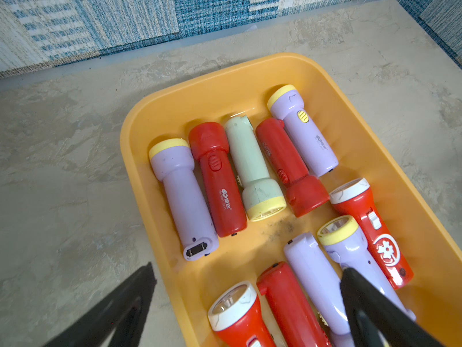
Query: What is the separation between the fingertips and the red flashlight at pixel (307, 195) (centimeters)?
Result: 13.7
Query: what sideways move puts the gripper in line with the red-headed flashlight at pixel (303, 333) (centimeters)?
Result: right 4.9
Query: Sideways move to line up with the lilac flashlight at pixel (170, 156), please. Give it in centimeters.
Result: left 8.4
Query: How far is the red-headed flashlight at pixel (303, 333) from me, looking through this camera (centimeters)?
Result: 17.8
Query: How much does the wrist need to advance for the fingertips to be even with the lilac flashlight at pixel (170, 156) (centimeters)?
Result: 12.7
